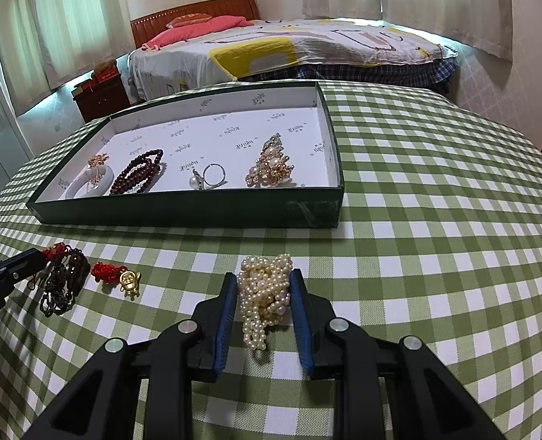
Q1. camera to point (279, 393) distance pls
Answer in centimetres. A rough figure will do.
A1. 9 cm

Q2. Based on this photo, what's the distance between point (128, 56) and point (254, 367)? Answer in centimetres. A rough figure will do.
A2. 257 cm

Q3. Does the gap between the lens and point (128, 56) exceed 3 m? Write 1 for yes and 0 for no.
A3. 0

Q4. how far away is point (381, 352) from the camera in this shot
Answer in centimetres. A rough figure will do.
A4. 6 cm

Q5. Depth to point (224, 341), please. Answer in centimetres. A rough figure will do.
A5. 7 cm

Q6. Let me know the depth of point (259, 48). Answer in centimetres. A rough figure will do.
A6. 47 cm

